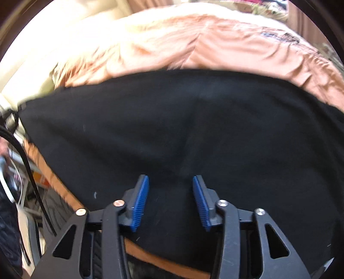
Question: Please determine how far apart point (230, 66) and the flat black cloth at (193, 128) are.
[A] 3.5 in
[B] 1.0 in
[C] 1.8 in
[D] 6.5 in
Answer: D

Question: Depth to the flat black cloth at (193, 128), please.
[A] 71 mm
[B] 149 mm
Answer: B

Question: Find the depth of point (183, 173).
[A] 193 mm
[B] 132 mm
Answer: B

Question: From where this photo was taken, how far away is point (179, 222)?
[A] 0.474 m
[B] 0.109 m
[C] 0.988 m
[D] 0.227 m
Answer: B

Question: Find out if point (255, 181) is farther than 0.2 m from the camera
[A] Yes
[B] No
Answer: B

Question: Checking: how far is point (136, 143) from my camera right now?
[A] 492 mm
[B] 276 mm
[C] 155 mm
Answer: C

